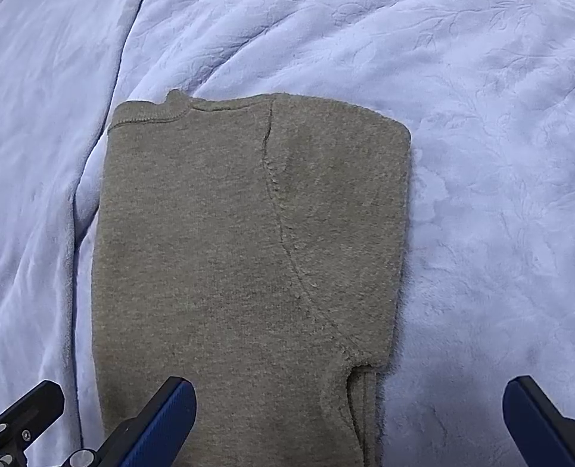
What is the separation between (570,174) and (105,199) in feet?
0.965

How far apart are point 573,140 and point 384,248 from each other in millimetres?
147

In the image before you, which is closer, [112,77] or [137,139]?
[137,139]

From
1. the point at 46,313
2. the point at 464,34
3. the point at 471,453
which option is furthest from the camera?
the point at 46,313

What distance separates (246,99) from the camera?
21.9 centimetres

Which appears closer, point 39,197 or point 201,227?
point 201,227

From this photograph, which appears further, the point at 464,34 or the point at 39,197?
the point at 39,197

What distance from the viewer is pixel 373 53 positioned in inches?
8.55

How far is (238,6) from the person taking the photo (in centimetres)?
25.8

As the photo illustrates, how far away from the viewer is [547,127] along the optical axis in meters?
0.179

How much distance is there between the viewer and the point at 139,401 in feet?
0.598

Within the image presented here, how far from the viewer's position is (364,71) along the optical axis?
0.707 ft

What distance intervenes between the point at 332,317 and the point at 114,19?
15.33 inches

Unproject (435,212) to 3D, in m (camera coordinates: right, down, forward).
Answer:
(0.080, -0.013, 0.188)

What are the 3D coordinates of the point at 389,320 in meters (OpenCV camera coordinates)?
(0.049, 0.041, 0.167)

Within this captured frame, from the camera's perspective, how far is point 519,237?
0.173 metres

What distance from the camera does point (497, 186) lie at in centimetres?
18.2

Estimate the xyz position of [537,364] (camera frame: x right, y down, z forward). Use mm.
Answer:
(130, 68, 151)

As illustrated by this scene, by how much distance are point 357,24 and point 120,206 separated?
0.654 feet

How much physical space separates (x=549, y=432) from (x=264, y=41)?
0.894 ft

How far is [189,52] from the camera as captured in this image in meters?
0.259

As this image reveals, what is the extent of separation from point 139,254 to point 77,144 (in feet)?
0.493

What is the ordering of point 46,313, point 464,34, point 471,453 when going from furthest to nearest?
point 46,313 > point 464,34 > point 471,453
